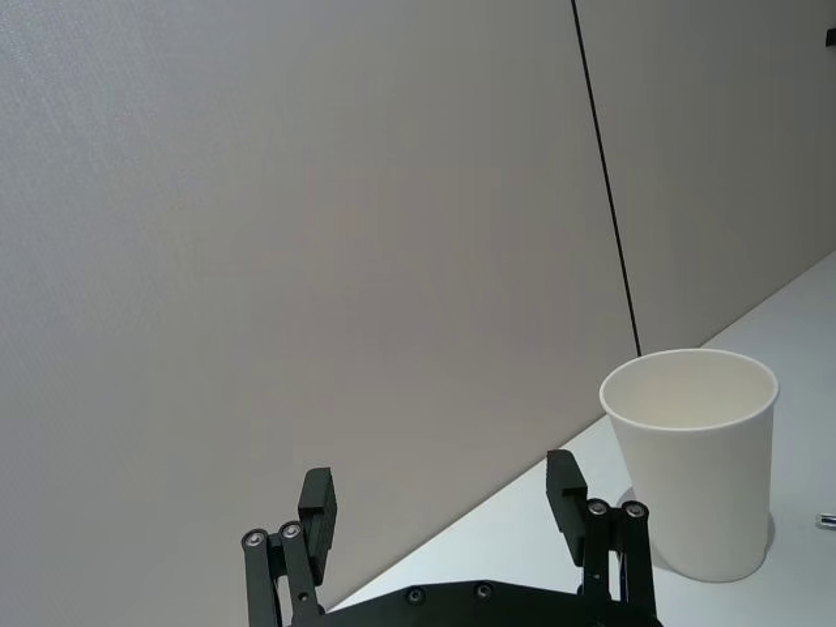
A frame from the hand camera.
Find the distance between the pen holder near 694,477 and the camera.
Approximately 25.4 cm.
